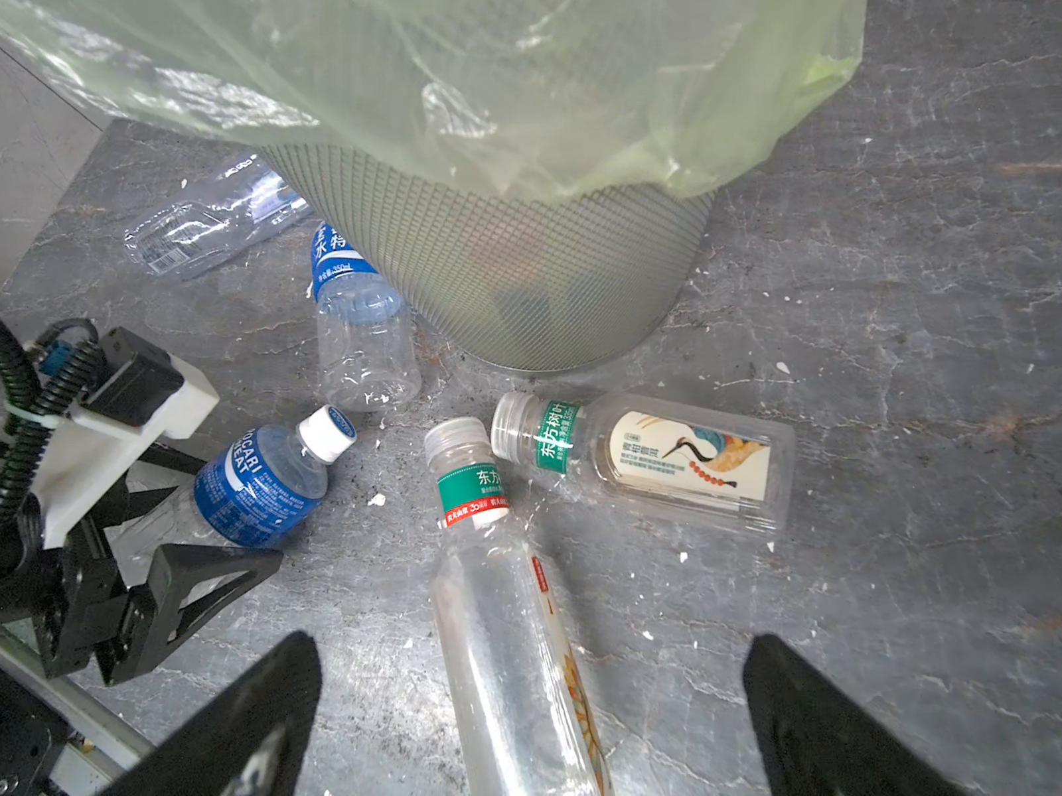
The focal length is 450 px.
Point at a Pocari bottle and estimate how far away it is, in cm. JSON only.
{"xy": [259, 487], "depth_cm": 27.8}
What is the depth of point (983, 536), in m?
0.246
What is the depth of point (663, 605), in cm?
26.6
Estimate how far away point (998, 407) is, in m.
0.262
